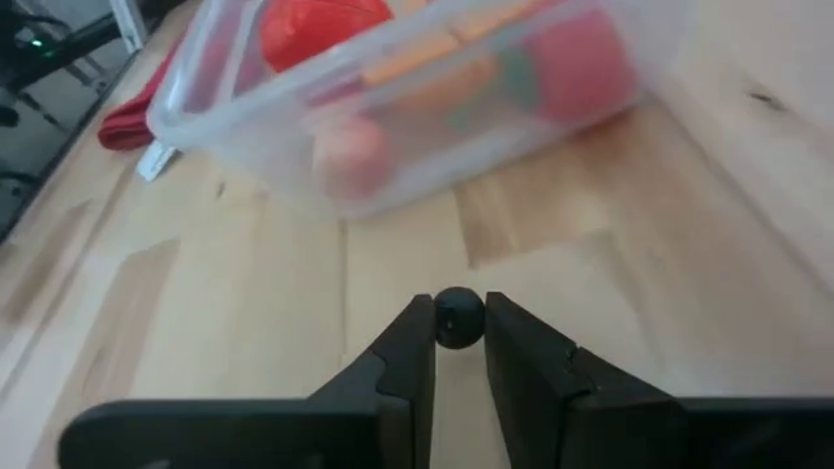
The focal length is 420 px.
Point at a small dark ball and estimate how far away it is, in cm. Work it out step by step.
Location: (458, 314)
Edge pixels: (460, 287), (460, 348)
Size in pixels = 348 − 287 = 61 px
Real size ≈ 1.5 cm
Distance = focal length × real size ÷ size in pixels = 420 × 1.5 ÷ 61 = 10.3 cm
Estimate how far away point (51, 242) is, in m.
0.266
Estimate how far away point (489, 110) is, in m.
0.131
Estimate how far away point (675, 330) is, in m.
0.102
